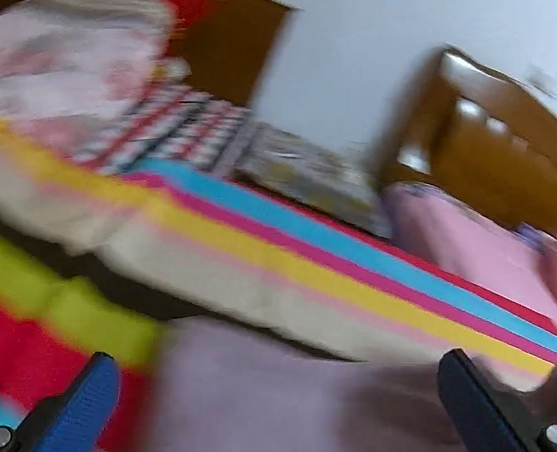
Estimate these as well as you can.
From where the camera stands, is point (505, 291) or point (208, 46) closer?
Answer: Point (505, 291).
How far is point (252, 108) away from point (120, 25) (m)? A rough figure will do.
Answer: Approx. 0.7 m.
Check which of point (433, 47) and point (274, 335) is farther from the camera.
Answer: Point (433, 47).
